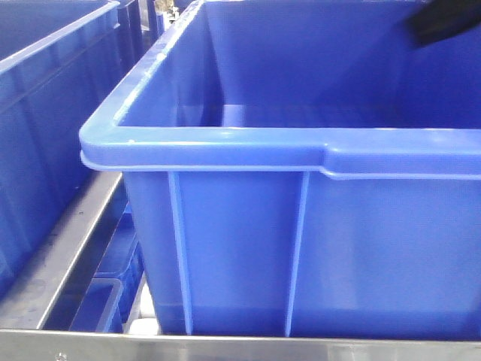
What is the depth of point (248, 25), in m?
0.580
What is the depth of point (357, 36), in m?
0.584
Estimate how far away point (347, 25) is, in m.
0.578
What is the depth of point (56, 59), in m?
0.365
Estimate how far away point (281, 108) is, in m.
0.629
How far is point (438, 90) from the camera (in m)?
0.484
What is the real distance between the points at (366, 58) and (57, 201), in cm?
50.1
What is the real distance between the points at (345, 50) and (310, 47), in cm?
5.7
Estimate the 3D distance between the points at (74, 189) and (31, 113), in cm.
11.1
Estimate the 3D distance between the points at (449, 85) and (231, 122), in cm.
30.3
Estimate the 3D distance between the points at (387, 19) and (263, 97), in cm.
22.5
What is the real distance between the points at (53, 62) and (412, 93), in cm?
48.1
